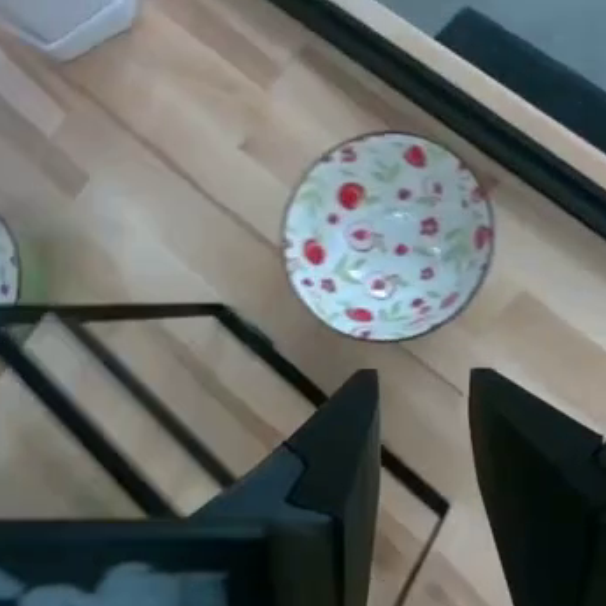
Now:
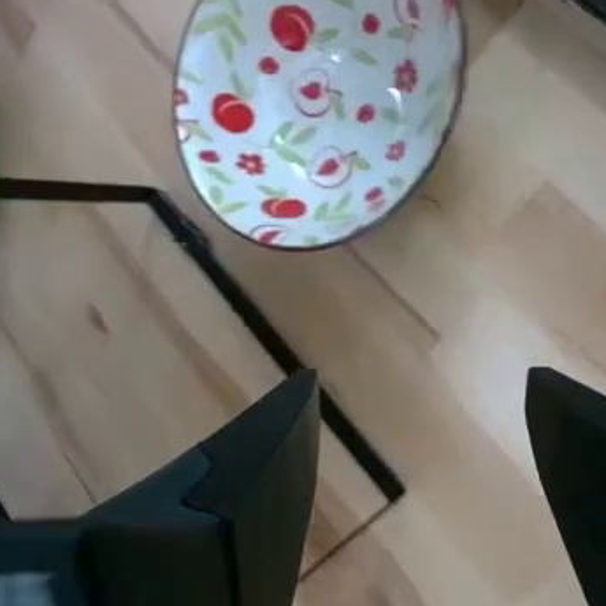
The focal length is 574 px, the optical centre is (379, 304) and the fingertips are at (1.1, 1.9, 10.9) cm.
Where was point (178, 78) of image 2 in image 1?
[281, 230]
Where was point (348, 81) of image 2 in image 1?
[387, 229]
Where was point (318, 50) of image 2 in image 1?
[366, 209]
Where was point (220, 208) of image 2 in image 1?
[326, 317]
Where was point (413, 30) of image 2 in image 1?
[436, 200]
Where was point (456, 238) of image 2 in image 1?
[463, 326]
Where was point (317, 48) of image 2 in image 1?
[365, 208]
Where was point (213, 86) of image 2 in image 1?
[302, 234]
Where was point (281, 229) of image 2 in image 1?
[370, 329]
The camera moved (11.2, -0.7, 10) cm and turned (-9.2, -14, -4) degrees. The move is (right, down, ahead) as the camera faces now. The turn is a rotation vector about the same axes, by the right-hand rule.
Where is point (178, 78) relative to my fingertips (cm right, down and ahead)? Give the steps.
In image 1: (281, 230)
Lens distortion: small
With the camera's turn undone = (281, 230) rotated by (9.2, 14, 4) degrees = (430, 132)
Parallax in x = 430 - 178 = 252 px
Pixels from centre = 430 - 379 = 51 px
Depth = (focal length * move right - pixels from centre * move ahead) / parallax = (574 * 11.2 - 51 * 10) / 252 = (6428.8 - 510) / 252 = 5918.8 / 252 = 23.5 cm
Right of the camera = (x - centre x) * depth / focal length = (178 - 379) * 23.5 / 574 = -8.2 cm
Down from the camera = (y - centre y) * depth / focal length = (78 - 304) * 23.5 / 574 = -9.3 cm
From the fingertips = (right, down, depth) - fingertips = (-8.2, -9.3, 23.5) - (1.1, 1.9, 10.9) = (-9.3, -11.2, 12.6) cm
Would the fingertips close on that exact spot? no
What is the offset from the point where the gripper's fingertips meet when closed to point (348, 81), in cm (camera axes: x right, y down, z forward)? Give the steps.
In image 1: (387, 229)
Lens distortion: small
With the camera's turn undone = (387, 229) rotated by (9.2, 14, 4) degrees = (543, 133)
Parallax in x = 543 - 348 = 195 px
Pixels from centre = 543 - 379 = 164 px
Depth = (focal length * move right - pixels from centre * move ahead) / parallax = (574 * 11.2 - 164 * 10) / 195 = (6428.8 - 1640) / 195 = 4788.8 / 195 = 24.6 cm
Right of the camera = (x - centre x) * depth / focal length = (348 - 379) * 24.6 / 574 = -1.3 cm
Down from the camera = (y - centre y) * depth / focal length = (81 - 304) * 24.6 / 574 = -9.6 cm
From the fingertips = (right, down, depth) - fingertips = (-1.3, -9.6, 24.6) - (1.1, 1.9, 10.9) = (-2.4, -11.5, 13.7) cm
Would the fingertips close on that exact spot? no
